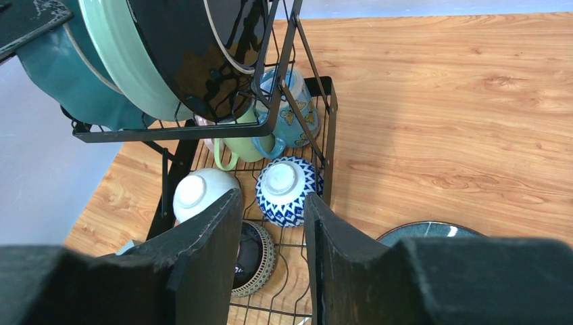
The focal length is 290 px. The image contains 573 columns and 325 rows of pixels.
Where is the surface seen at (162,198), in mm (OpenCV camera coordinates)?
(-205, 63, 490)

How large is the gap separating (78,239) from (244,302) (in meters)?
0.432

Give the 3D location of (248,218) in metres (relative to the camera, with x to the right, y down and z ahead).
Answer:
(-0.059, 0.096, 0.485)

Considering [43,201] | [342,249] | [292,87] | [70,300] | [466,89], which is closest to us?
[70,300]

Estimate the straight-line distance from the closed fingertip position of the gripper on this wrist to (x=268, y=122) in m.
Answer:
0.134

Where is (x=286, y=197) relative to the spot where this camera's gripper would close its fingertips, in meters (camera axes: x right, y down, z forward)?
(0.011, 0.034, 0.266)

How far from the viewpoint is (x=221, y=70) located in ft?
0.799

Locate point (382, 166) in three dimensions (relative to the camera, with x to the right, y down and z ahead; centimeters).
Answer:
(15.8, 1.0, 46.4)

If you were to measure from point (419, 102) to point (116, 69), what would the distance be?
1.473ft

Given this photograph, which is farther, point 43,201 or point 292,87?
point 43,201

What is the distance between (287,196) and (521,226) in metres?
0.304

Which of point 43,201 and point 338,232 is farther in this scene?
point 43,201

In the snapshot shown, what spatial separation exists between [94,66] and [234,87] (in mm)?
120

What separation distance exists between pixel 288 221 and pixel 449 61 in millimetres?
398

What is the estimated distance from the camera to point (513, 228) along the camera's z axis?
0.369m

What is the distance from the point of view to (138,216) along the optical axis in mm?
590

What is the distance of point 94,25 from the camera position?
0.724 feet

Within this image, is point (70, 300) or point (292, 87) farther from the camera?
point (292, 87)

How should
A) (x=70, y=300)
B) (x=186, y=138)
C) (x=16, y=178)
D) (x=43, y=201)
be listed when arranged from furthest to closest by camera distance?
1. (x=43, y=201)
2. (x=16, y=178)
3. (x=186, y=138)
4. (x=70, y=300)

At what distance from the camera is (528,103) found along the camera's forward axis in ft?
1.411

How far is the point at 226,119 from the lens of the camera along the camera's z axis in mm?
275

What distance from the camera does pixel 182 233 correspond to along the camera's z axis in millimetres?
87

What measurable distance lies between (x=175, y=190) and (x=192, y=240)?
1.535 feet

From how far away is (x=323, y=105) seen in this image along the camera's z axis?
21.51 inches

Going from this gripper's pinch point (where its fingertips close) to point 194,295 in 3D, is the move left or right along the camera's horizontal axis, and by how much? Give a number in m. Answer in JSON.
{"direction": "left", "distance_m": 0.017}

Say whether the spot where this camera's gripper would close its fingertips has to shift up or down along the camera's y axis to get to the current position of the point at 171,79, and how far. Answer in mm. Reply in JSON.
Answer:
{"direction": "up", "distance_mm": 77}

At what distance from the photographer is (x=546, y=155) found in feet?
1.289
